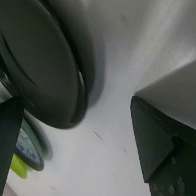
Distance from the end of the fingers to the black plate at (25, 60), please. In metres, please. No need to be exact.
0.08 metres
